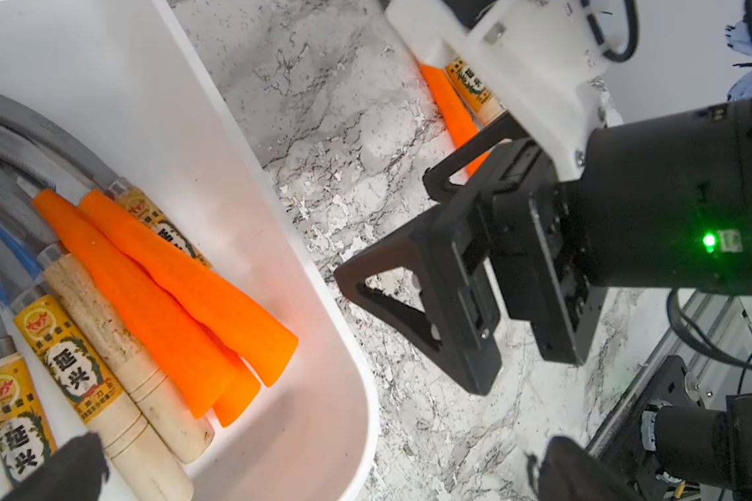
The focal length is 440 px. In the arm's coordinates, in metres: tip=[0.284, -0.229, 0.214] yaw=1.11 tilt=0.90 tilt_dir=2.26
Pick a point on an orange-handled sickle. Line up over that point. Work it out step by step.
Orange-handled sickle: at (189, 357)
Going straight down, the gripper lands at: (165, 401)
Error right in the picture ≈ 0.009 m
Error up in the picture ≈ 0.021 m
Picture right, in the arm's axes = (cos(yaw), sin(yaw)) = (cos(1.11), sin(1.11)) = (0.445, 0.896)
Picture up, in the arm's axes = (-sin(yaw), cos(yaw)) = (-0.896, 0.445)
Move = error right × picture right + error up × picture up = 0.009 × (0.445, 0.896) + 0.021 × (-0.896, 0.445) = (-0.015, 0.017) m
Goal = tip + move = (0.284, -0.229) + (-0.015, 0.017) = (0.269, -0.212) m
Distance to move = √((-0.015)² + 0.017²) = 0.023 m
Lined up to begin with (within 0.02 m)? 0.023 ≥ 0.02, so no
